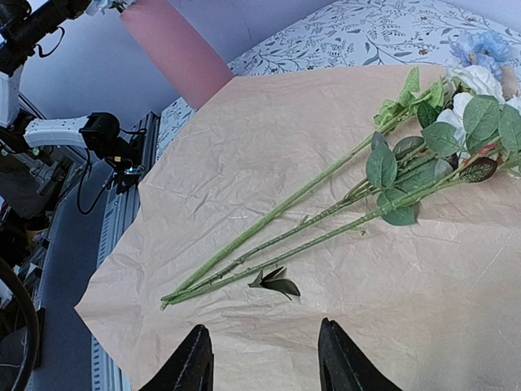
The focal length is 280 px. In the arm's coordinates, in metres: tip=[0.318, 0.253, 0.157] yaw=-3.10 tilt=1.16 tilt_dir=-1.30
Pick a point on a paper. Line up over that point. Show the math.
Paper: pixel (424, 293)
Where the gripper would land: (349, 353)
Error right in the image ≈ 0.069 m
Error up in the image ≈ 0.034 m
Image right, in the arm's axes = (cos(yaw), sin(yaw)) = (cos(-3.10), sin(-3.10)) = (-0.999, -0.042)
Image up, in the arm's axes = (-sin(yaw), cos(yaw)) = (0.042, -0.999)
Move = error right × image right + error up × image up = 0.069 × (-0.999, -0.042) + 0.034 × (0.042, -0.999) = (-0.068, -0.037) m
New position = tip + move = (0.318, 0.253) + (-0.068, -0.037) = (0.250, 0.216) m
Length of the move = √((-0.068)² + (-0.037)²) = 0.077 m
Lined up already (within 0.02 m)? 0.077 ≥ 0.02, so no
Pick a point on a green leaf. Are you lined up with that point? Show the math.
Green leaf: pixel (380, 166)
Where the gripper would land: (349, 353)
Error right in the image ≈ 0.065 m
Error up in the image ≈ 0.154 m
Image right, in the arm's axes = (cos(yaw), sin(yaw)) = (cos(-3.10), sin(-3.10)) = (-0.999, -0.042)
Image up, in the arm's axes = (-sin(yaw), cos(yaw)) = (0.042, -0.999)
Move = error right × image right + error up × image up = 0.065 × (-0.999, -0.042) + 0.154 × (0.042, -0.999) = (-0.058, -0.157) m
New position = tip + move = (0.318, 0.253) + (-0.058, -0.157) = (0.260, 0.096) m
Length of the move = √((-0.058)² + (-0.157)²) = 0.167 m
Lined up (within 0.02 m)? 0.167 ≥ 0.02, so no
